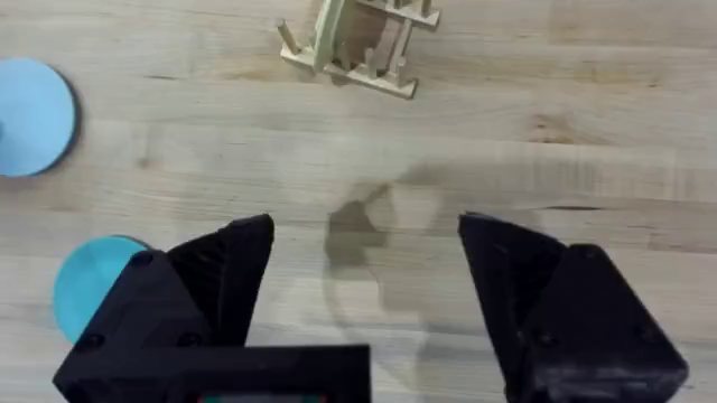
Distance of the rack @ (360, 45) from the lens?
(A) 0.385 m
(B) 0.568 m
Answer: A
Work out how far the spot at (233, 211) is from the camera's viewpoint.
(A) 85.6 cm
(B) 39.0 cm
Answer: B
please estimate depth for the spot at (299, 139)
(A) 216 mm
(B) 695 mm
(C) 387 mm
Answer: C
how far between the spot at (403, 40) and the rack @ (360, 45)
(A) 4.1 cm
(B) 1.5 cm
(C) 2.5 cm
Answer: A
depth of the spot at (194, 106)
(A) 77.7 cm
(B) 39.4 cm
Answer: B
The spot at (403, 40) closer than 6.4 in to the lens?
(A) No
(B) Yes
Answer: A
